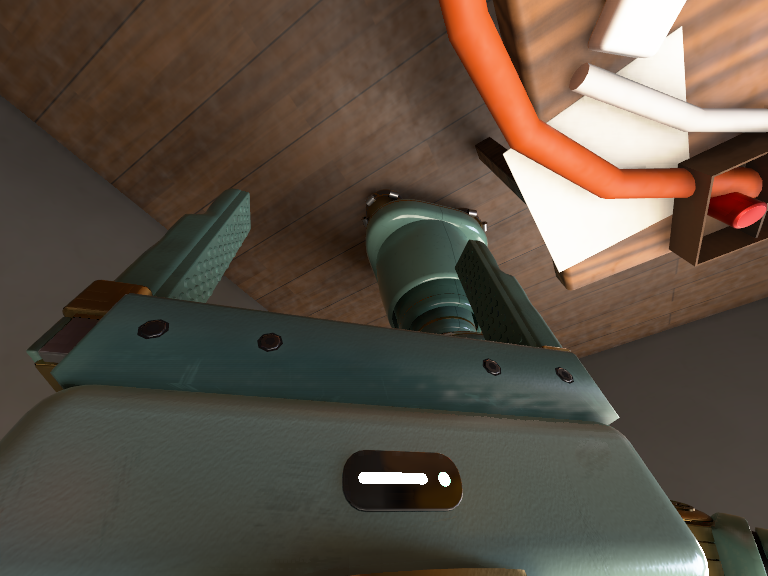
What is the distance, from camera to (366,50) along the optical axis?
2.897 feet

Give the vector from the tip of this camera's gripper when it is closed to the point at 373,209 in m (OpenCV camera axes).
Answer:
(-0.029, -0.265, 0.924)

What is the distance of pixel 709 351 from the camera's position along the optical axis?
1.71m

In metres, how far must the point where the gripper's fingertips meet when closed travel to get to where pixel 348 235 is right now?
1.17

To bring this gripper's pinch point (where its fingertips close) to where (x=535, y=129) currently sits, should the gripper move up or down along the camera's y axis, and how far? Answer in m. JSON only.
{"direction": "up", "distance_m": 0.171}

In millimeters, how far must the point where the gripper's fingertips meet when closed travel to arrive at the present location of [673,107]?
467

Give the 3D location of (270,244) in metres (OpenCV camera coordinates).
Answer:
(-0.514, -0.197, 1.300)

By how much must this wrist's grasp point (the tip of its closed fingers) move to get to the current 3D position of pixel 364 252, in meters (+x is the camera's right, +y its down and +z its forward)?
(-0.082, -0.140, 1.208)

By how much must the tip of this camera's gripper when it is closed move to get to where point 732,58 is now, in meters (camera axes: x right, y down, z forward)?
(0.440, -0.255, 0.204)

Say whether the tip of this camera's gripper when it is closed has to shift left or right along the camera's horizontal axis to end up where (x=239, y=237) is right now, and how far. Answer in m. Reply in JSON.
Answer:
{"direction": "left", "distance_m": 0.053}

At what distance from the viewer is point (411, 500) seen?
0.04 metres

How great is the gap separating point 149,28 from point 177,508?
1.28m

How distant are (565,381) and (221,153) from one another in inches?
50.06

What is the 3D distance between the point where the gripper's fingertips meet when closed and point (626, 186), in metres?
0.47

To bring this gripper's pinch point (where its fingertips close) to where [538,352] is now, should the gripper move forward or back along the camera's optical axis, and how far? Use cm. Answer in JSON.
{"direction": "back", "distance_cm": 7.3}

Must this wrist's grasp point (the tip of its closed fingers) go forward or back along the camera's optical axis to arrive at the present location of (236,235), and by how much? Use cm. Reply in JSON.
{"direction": "back", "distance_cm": 2.9}

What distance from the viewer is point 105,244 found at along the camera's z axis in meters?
0.98

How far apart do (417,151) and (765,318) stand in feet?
7.51

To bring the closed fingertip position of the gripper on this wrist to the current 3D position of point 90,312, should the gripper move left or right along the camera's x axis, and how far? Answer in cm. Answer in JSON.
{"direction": "left", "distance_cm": 5.4}

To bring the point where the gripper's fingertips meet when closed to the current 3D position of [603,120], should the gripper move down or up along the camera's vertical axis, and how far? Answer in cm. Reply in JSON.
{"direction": "up", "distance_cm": 19.8}
